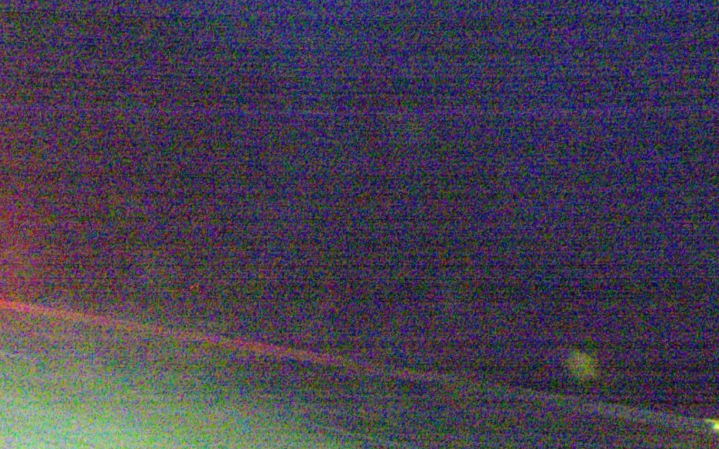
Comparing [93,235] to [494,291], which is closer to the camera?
[494,291]

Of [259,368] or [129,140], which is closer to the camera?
[259,368]

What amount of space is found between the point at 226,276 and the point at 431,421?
24014 millimetres

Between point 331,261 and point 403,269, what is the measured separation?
591 centimetres

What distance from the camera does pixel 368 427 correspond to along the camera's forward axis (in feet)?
35.6

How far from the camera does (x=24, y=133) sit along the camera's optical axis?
5396 centimetres

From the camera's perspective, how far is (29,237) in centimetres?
5400

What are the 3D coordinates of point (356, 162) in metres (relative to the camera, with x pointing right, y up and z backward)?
(-0.08, 2.01, -26.88)

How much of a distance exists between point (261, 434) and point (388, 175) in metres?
18.6

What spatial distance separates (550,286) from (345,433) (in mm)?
19813

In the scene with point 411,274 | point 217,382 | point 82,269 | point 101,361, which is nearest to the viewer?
point 217,382

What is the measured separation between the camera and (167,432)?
338 inches

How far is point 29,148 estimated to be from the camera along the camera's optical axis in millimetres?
54046

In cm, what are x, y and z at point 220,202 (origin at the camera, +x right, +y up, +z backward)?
(-644, 94, -3633)

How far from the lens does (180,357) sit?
86.1 feet

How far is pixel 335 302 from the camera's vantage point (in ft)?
111

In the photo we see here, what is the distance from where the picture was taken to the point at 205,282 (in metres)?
37.5

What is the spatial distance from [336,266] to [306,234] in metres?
1.85

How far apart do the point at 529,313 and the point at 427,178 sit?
25.0 ft

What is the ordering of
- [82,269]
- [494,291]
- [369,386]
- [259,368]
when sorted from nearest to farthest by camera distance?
[369,386]
[259,368]
[494,291]
[82,269]

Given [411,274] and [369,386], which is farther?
[411,274]

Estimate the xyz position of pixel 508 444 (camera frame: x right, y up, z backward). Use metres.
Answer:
(2.31, -3.28, -11.50)

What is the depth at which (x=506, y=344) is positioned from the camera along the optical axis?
114 ft
